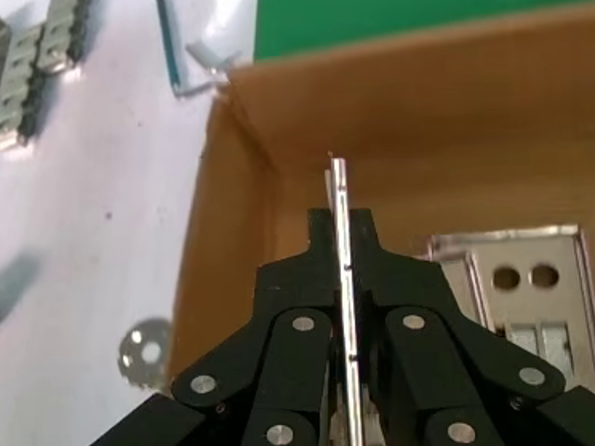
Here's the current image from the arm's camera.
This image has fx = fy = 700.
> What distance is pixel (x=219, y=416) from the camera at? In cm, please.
10.2cm
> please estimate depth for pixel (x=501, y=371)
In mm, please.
107mm
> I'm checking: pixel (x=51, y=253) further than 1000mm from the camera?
No
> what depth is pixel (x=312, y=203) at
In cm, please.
25.6cm
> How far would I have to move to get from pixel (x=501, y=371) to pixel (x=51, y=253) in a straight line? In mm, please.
407mm
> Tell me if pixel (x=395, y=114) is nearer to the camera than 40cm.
Yes
